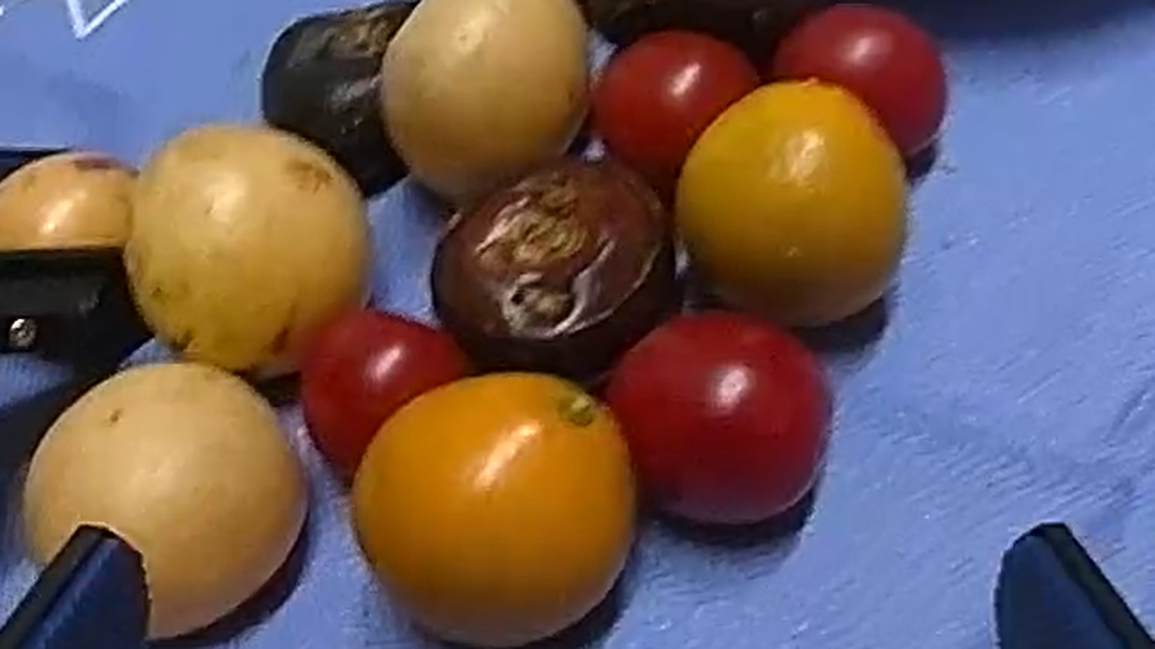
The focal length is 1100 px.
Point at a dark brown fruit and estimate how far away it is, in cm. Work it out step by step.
Location: (560, 268)
Opposite edges: (467, 348), (652, 192)
Size in pixels = √((652 - 467)² + (348 - 192)²) = 242 px
True size ≈ 4.0 cm
Depth = focal length × true size / size in pixels = 1100 × 4.0 / 242 = 18.2 cm
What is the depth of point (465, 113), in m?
0.190
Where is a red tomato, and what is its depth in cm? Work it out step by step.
Location: (720, 406)
Opposite edges: (686, 317), (769, 517)
Size in pixels = √((769 - 686)² + (517 - 317)²) = 217 px
True size ≈ 3.1 cm
Depth = focal length × true size / size in pixels = 1100 × 3.1 / 217 = 15.7 cm
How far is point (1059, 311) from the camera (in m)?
0.174
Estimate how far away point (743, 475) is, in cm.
14.6
